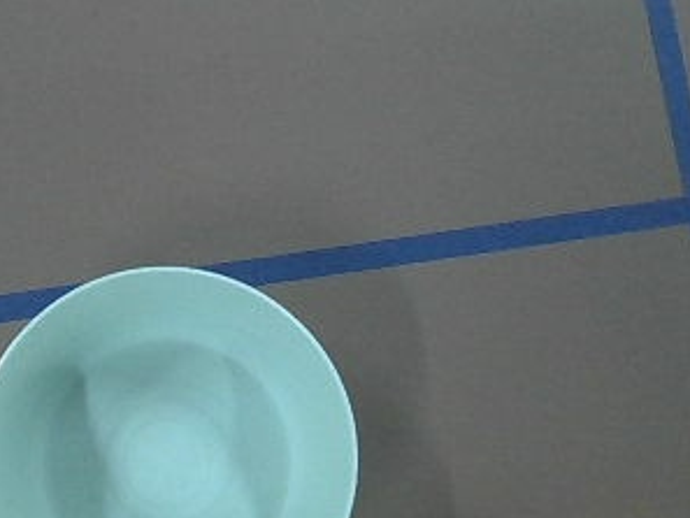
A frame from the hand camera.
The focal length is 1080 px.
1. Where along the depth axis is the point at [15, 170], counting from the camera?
about 14.8 inches
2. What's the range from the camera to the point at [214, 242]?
about 15.0 inches
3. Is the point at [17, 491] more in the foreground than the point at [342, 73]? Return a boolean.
true
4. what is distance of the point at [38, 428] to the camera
about 13.8 inches
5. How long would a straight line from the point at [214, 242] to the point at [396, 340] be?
about 2.9 inches
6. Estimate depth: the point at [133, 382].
about 14.4 inches
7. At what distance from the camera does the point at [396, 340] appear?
about 15.1 inches
